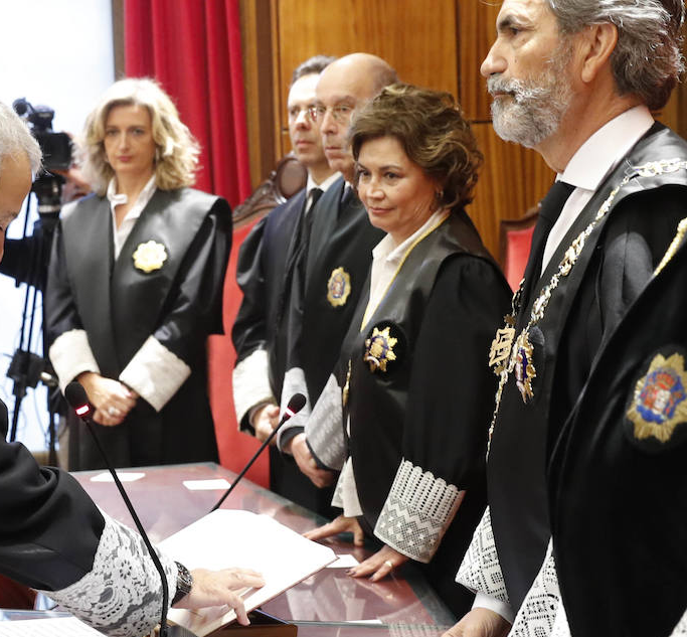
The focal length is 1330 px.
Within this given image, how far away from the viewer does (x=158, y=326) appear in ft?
12.9

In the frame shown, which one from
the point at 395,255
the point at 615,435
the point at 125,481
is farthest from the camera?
the point at 125,481

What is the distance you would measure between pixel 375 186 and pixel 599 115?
2.49 feet

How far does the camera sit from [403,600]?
7.05 feet

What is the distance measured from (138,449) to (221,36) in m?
1.88

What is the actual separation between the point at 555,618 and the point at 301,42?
11.9ft

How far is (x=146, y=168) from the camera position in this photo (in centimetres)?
401

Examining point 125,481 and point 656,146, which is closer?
point 656,146

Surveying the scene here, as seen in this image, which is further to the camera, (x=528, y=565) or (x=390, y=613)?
(x=390, y=613)

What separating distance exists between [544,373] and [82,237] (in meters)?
2.52

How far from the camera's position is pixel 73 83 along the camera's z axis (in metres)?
5.75

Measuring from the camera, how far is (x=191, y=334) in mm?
3872

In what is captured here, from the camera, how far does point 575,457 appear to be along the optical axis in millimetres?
1325

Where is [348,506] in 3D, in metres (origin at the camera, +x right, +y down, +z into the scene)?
(0.01, 0.36, 2.55)

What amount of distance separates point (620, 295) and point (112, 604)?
2.42 feet

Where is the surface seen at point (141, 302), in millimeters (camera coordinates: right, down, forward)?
(-595, -48, 3899)

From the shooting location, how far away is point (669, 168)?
5.52 ft

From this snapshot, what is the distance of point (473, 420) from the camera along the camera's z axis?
226 cm

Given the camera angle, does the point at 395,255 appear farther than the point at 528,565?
Yes

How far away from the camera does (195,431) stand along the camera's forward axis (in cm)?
393

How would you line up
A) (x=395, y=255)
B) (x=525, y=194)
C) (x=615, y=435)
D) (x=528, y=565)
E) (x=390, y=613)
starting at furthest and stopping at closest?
(x=525, y=194) → (x=395, y=255) → (x=390, y=613) → (x=528, y=565) → (x=615, y=435)

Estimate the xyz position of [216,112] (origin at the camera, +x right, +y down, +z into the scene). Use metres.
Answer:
(-0.48, -0.78, 5.06)

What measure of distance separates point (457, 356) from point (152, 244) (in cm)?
178
